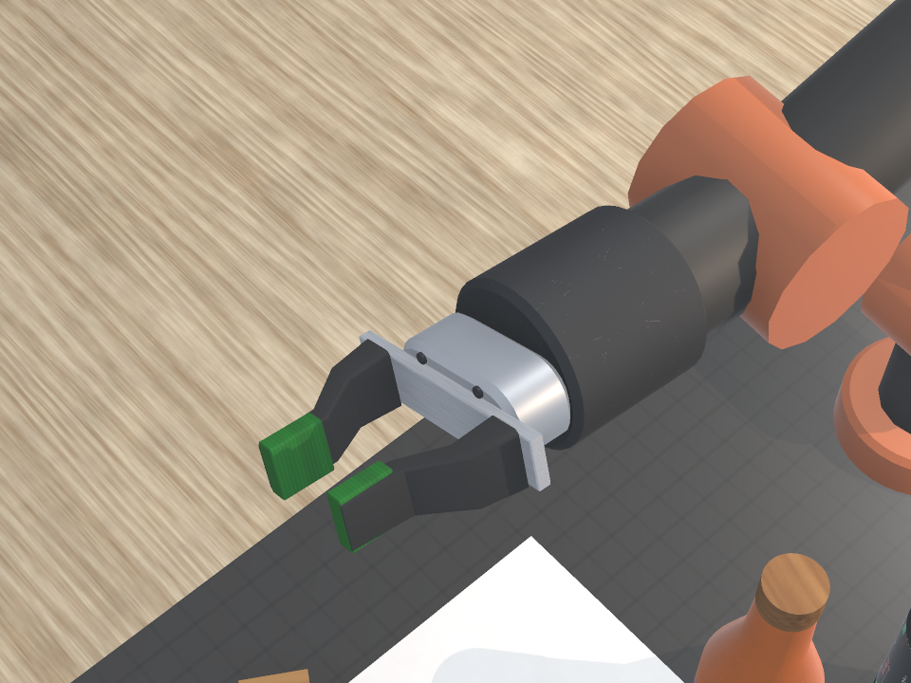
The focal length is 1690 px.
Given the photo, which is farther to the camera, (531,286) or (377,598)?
(377,598)

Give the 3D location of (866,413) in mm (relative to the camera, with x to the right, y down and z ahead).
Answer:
(250, 43, 1028)

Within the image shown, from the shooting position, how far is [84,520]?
1785 mm

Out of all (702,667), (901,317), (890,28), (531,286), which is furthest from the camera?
(901,317)

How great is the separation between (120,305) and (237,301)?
13.4 centimetres

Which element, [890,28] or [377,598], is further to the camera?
[377,598]

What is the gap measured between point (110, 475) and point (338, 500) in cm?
128.4

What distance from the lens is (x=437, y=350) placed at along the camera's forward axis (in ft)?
2.08

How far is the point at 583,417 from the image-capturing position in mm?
626

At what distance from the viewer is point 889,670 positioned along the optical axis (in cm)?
88.7

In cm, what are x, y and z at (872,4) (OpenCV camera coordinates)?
(55.4, -44.8, 225.2)

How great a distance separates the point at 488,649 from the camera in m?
0.97

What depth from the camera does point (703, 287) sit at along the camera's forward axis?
65.5cm

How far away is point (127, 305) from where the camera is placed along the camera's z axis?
6.395 ft

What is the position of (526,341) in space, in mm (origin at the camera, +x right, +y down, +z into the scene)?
(26, 0, 627)

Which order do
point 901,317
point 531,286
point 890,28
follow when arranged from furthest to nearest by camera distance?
point 901,317 → point 890,28 → point 531,286

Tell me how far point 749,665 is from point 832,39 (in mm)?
1574

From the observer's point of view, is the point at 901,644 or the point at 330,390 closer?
the point at 330,390

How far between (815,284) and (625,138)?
1.45m

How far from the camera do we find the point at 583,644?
97.4cm

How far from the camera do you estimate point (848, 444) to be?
104.0 cm

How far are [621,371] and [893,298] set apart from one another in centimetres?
37.2

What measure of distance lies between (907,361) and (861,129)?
0.33m
